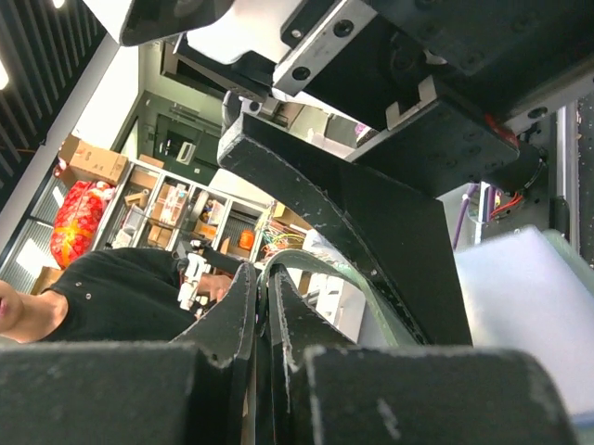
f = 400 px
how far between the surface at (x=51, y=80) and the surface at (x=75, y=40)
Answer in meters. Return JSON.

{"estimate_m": 0.487}

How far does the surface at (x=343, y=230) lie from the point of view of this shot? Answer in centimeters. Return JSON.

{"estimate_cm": 14.6}

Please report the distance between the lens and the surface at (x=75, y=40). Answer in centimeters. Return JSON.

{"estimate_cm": 383.5}

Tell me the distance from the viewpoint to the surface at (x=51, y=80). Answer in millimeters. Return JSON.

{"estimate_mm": 3711}

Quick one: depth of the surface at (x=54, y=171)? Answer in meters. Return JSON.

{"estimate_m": 3.847}

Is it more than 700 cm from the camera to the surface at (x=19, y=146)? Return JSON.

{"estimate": false}

